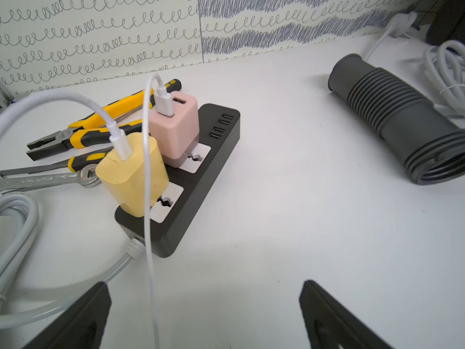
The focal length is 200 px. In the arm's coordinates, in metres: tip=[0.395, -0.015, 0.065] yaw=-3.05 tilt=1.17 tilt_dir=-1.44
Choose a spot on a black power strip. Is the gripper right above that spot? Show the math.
Black power strip: pixel (218, 117)
Going straight down, the gripper lands at: (214, 314)
Gap right in the picture: about 0.012 m
Gap up in the picture: about 0.165 m
Picture right, in the arm's axes = (cos(yaw), sin(yaw)) = (cos(-3.05), sin(-3.05)) = (-0.996, -0.091)
Picture up, in the arm's axes = (-sin(yaw), cos(yaw)) = (0.091, -0.996)
Move = gap right * picture right + gap up * picture up = 0.012 * (-0.996, -0.091) + 0.165 * (0.091, -0.996) = (0.003, -0.165) m
Target = tip + move = (0.395, -0.015) + (0.003, -0.165) = (0.398, -0.180) m
Distance to move = sqrt(0.003^2 + (-0.165)^2) = 0.165 m
Lined up (within 0.02 m)? 0.165 >= 0.02, so no
